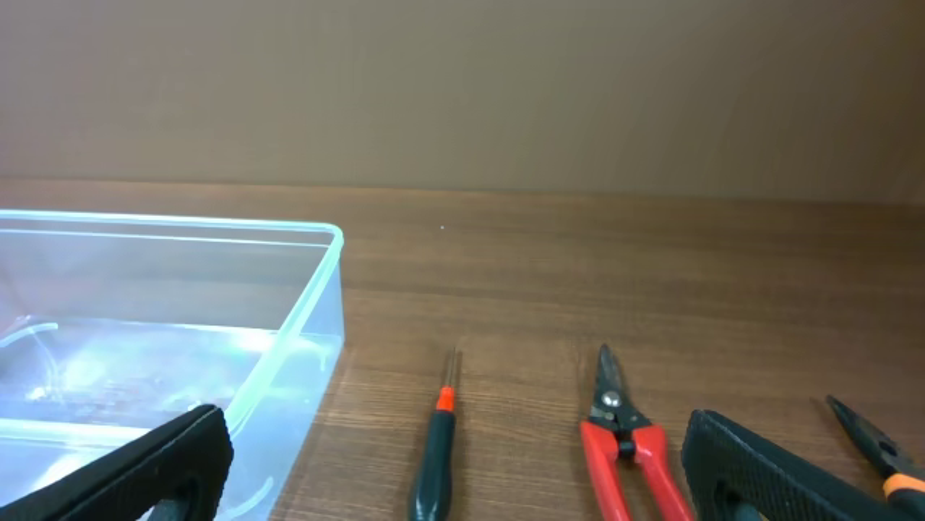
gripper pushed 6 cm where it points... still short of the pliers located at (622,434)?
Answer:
yes
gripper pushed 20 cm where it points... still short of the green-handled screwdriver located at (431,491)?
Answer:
no
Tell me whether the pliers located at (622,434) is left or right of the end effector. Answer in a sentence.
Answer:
The side of the gripper that the pliers located at (622,434) is on is the right.
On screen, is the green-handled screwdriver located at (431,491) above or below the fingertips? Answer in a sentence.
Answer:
In the photo, the green-handled screwdriver located at (431,491) is below the fingertips.
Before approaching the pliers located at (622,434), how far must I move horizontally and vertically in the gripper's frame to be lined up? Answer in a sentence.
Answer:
The in-plane displacement from the gripper axis to the pliers located at (622,434) amounts to 10.1 cm right and 14.9 cm down.
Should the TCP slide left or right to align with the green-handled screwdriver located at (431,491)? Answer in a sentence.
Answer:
Aligning the TCP with the green-handled screwdriver located at (431,491) requires a shift to the left.
